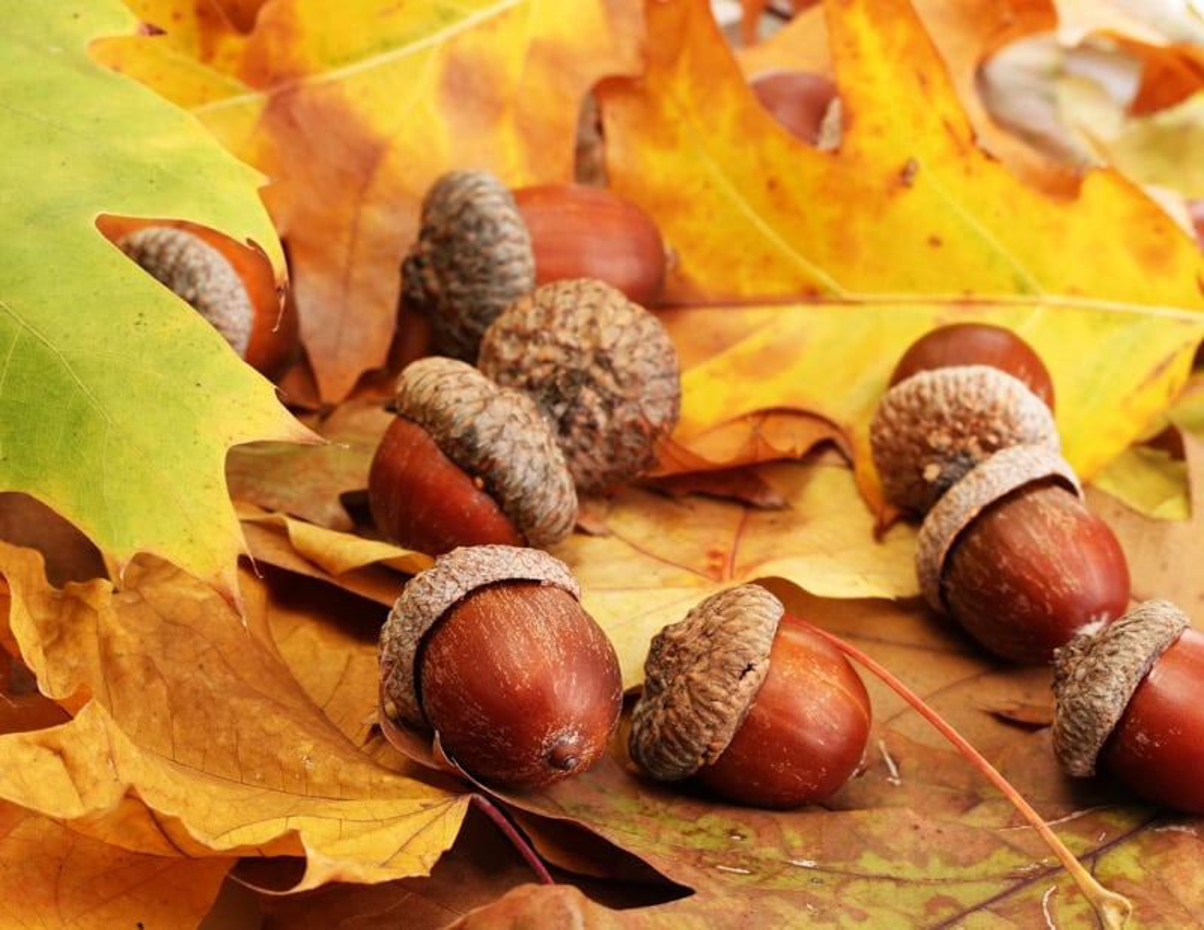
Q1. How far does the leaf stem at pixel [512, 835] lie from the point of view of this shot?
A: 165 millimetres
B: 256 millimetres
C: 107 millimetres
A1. A

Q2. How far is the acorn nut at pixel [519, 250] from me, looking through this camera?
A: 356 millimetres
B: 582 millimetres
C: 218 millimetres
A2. C

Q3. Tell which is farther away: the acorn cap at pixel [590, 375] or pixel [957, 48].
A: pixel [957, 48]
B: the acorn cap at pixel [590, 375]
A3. A

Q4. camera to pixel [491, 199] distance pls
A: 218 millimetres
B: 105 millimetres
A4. A

